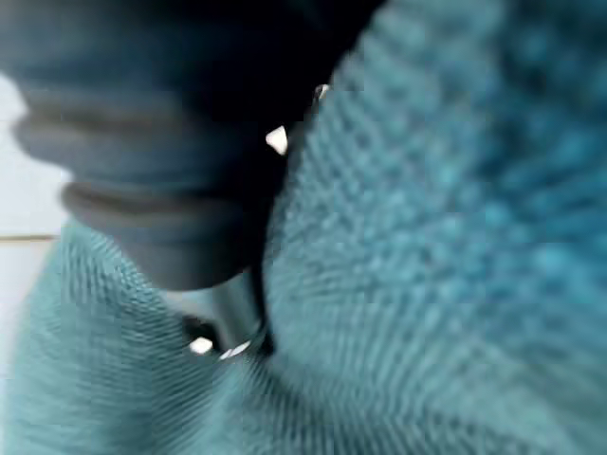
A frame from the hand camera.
### From the camera's point of view, which is nearer: the spot at (x=491, y=219) or the spot at (x=173, y=231)?
The spot at (x=491, y=219).

### How far are the spot at (x=173, y=231) and the spot at (x=19, y=92) from each other in centimeters?
About 4.1 cm.

### Need to know the nearer one: the spot at (x=484, y=66) or the spot at (x=19, y=92).
The spot at (x=484, y=66).

### Which lies at a shorter distance from the camera: the spot at (x=126, y=226) or the spot at (x=353, y=164)?
The spot at (x=353, y=164).

